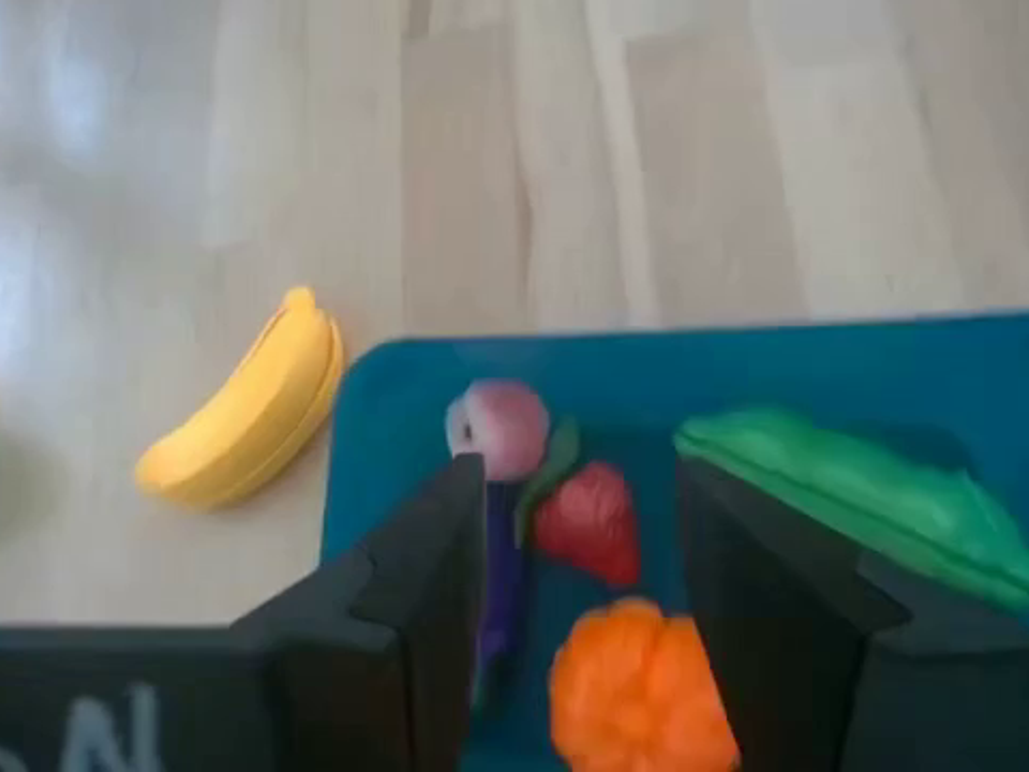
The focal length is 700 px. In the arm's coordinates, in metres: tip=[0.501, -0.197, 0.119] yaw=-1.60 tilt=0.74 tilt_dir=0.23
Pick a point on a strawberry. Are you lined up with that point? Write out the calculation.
Strawberry: pixel (586, 515)
Spot straight below the gripper: (620, 563)
Error right in the image ≈ -0.008 m
Error up in the image ≈ 0.013 m
Image right, in the arm's axes = (cos(yaw), sin(yaw)) = (cos(-1.60), sin(-1.60)) = (-0.029, -1.000)
Image up, in the arm's axes = (-sin(yaw), cos(yaw)) = (1.000, -0.029)
Move = error right · image right + error up · image up = -0.008 · (-0.029, -1.000) + 0.013 · (1.000, -0.029) = (0.013, 0.008) m
New position = tip + move = (0.501, -0.197) + (0.013, 0.008) = (0.514, -0.189) m
Distance to move = √(0.013² + 0.008²) = 0.015 m
Lined up (within 0.02 m)? 0.015 < 0.02, so yes
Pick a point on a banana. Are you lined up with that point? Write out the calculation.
Banana: pixel (230, 449)
Spot straight below the gripper: (620, 563)
Error right in the image ≈ -0.132 m
Error up in the image ≈ 0.040 m
Image right, in the arm's axes = (cos(yaw), sin(yaw)) = (cos(-1.60), sin(-1.60)) = (-0.029, -1.000)
Image up, in the arm's axes = (-sin(yaw), cos(yaw)) = (1.000, -0.029)
Move = error right · image right + error up · image up = -0.132 · (-0.029, -1.000) + 0.040 · (1.000, -0.029) = (0.044, 0.131) m
New position = tip + move = (0.501, -0.197) + (0.044, 0.131) = (0.545, -0.066) m
Distance to move = √(0.044² + 0.131²) = 0.138 m
Lined up (within 0.02 m)? 0.138 ≥ 0.02, so no
